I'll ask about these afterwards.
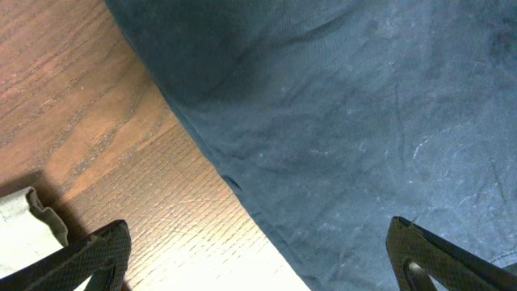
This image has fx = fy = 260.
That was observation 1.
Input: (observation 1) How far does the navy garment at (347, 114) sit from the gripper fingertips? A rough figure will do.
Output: 150 mm
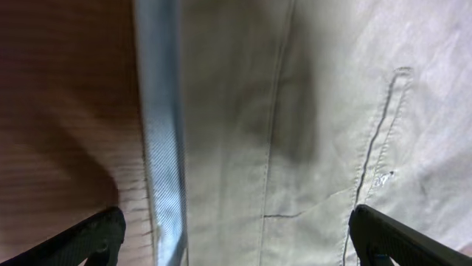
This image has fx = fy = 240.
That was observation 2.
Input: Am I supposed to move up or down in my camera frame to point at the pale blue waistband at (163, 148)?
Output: up
